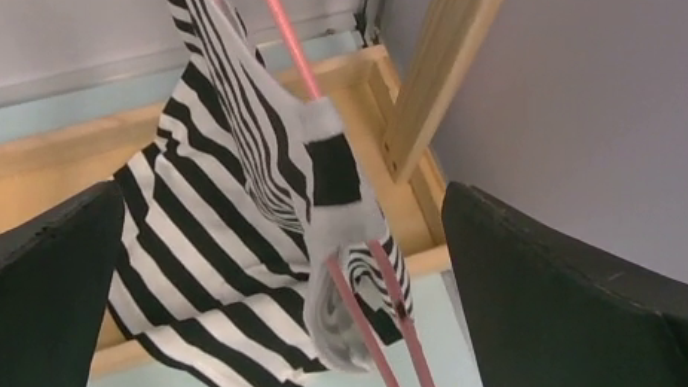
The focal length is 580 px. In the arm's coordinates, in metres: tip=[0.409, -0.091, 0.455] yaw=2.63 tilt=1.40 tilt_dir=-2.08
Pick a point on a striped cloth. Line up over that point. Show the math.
Striped cloth: at (225, 268)
Where the gripper would land: (292, 375)
Error right in the image ≈ -0.065 m
Error up in the image ≈ 0.095 m
Image right, in the arm's axes = (cos(yaw), sin(yaw)) = (cos(2.63), sin(2.63)) = (-0.872, 0.490)
Image up, in the arm's axes = (-sin(yaw), cos(yaw)) = (-0.490, -0.872)
Move = error right * image right + error up * image up = -0.065 * (-0.872, 0.490) + 0.095 * (-0.490, -0.872) = (0.010, -0.115) m
Target = tip + move = (0.409, -0.091) + (0.010, -0.115) = (0.419, -0.206) m
Length of the move = sqrt(0.010^2 + (-0.115)^2) = 0.115 m
Lined up before moving (within 0.02 m)? 0.115 >= 0.02, so no
